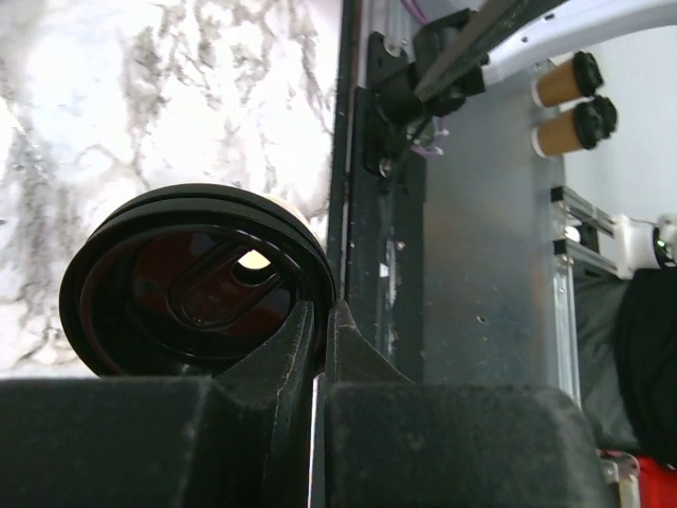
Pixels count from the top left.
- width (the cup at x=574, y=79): 7.2 centimetres.
